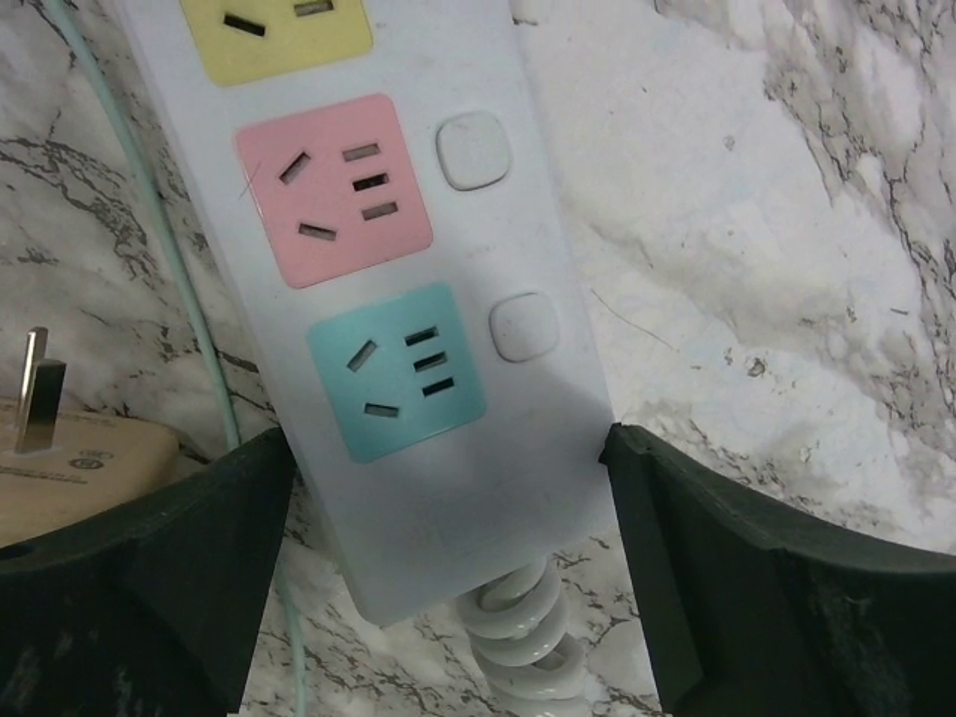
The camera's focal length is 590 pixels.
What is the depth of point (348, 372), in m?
0.13
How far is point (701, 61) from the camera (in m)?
0.18
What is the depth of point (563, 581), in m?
0.19
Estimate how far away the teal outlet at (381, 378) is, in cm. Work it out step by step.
Real size ≈ 3.3 cm
Edges: (329, 398), (468, 347)
Size in pixels = √((468 − 329)² + (398 − 347)²) = 148 px
Depth = focal length × real size ÷ size in pixels = 590 × 3.3 ÷ 148 = 13.2 cm
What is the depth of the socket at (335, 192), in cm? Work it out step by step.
Real size ≈ 3.3 cm
Edges: (310, 111), (359, 270)
Size in pixels = √((359 − 310)² + (270 − 111)²) = 166 px
Depth = focal length × real size ÷ size in pixels = 590 × 3.3 ÷ 166 = 11.7 cm
